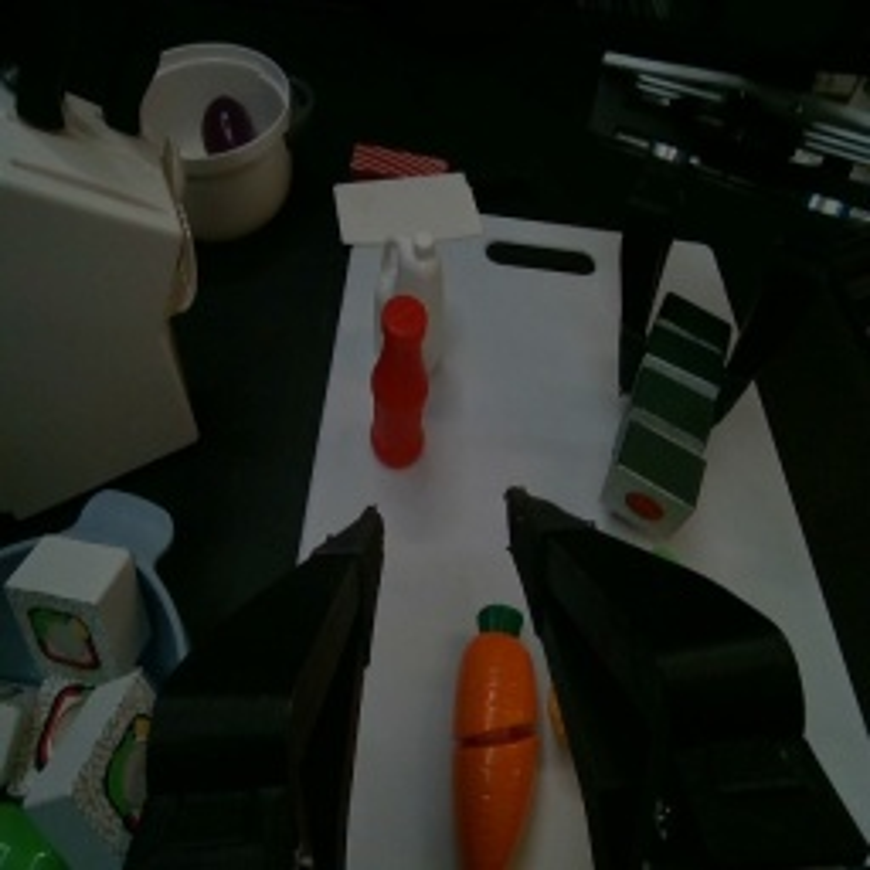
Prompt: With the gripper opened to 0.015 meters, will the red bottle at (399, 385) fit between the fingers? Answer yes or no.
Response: no

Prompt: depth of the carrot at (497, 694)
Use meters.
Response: 0.222 meters

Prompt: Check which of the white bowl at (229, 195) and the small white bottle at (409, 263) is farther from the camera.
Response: the white bowl

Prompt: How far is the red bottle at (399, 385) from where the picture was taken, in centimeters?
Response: 27.5 centimeters

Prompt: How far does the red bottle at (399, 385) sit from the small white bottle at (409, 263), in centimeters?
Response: 5.8 centimeters

